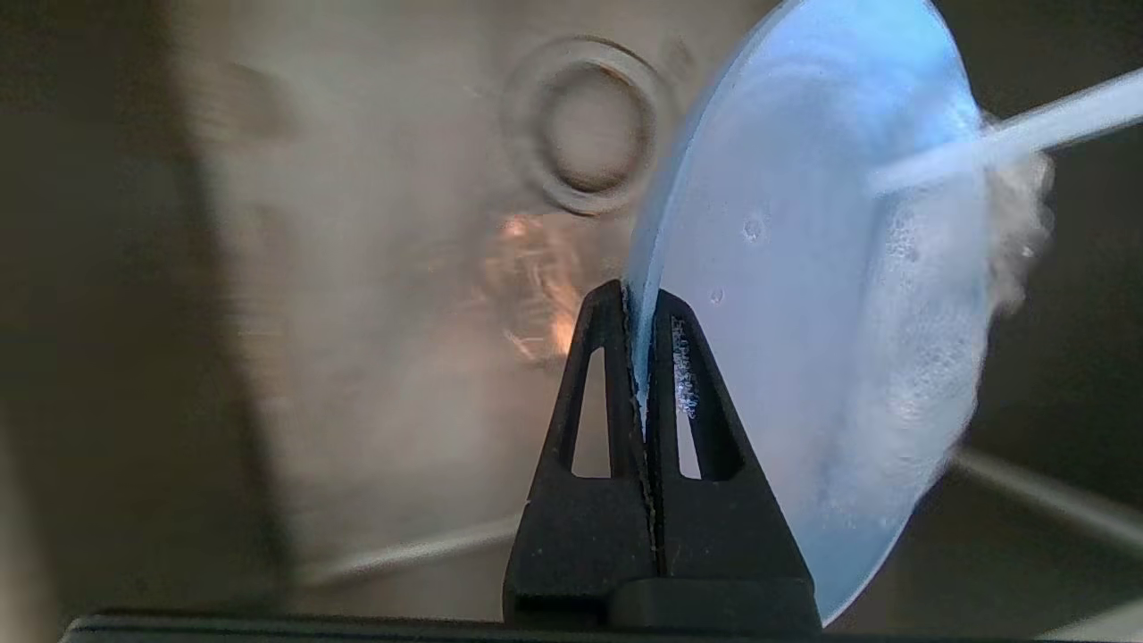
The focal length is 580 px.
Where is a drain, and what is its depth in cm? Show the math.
Pixel: (589, 112)
Opposite edges: (552, 200), (614, 44)
Apparent span = sqrt((614 - 552)^2 + (200 - 44)^2) = 168 px
Real span ≈ 10.8 cm
Distance = focal length * real span / apparent span = 580 * 10.8 / 168 = 37.3 cm
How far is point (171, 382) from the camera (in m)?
0.242
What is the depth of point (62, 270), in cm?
18.4
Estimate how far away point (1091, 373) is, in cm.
34.5
